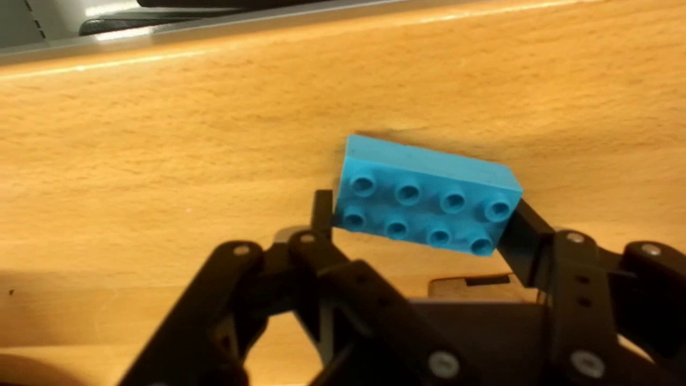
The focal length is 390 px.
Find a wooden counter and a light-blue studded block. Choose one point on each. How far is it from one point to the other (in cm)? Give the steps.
Wooden counter: pixel (187, 133), depth ~ 16.6 cm
Light-blue studded block: pixel (429, 206), depth ~ 14.5 cm
Difference across the image ~ 10.2 cm
Depth difference = 16.6 - 14.5 = 2.1 cm
Distance = sqrt(difference across the image**2 + depth difference**2) = sqrt(10.2**2 + 2.1**2) = 10.4 cm
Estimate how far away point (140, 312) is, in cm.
23.2
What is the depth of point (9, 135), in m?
0.171
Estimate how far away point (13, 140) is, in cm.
17.3
